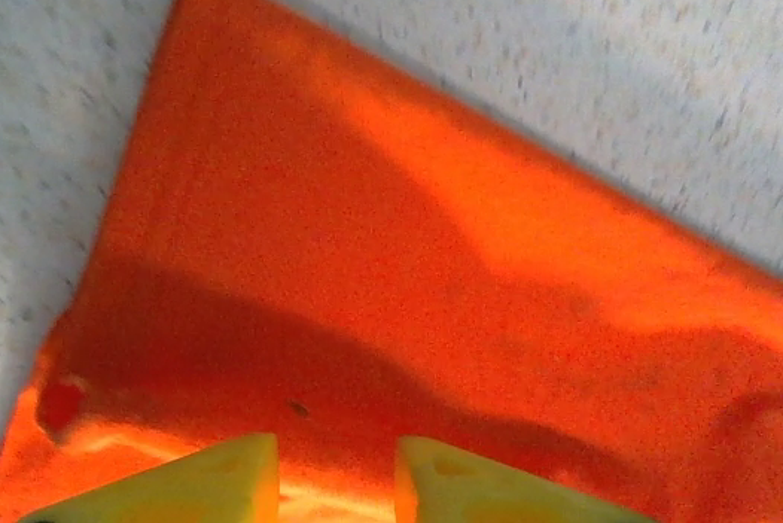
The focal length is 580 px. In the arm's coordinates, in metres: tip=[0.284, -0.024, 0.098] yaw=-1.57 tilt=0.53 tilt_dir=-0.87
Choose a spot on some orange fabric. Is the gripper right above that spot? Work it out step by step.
Orange fabric: at (343, 265)
Where the gripper would land: (224, 338)
Offset right in the image ≈ 0.038 m
Offset up in the image ≈ 0.018 m
Image right, in the arm's axes = (cos(yaw), sin(yaw)) = (cos(-1.57), sin(-1.57)) = (0.001, -1.000)
Image up, in the arm's axes = (-sin(yaw), cos(yaw)) = (1.000, 0.001)
Move = offset right × image right + offset up × image up = 0.038 × (0.001, -1.000) + 0.018 × (1.000, 0.001) = (0.018, -0.038) m
Target = tip + move = (0.284, -0.024) + (0.018, -0.038) = (0.302, -0.062) m
Distance to move = √(0.018² + (-0.038)²) = 0.042 m
Lined up (within 0.02 m)? 0.042 ≥ 0.02, so no
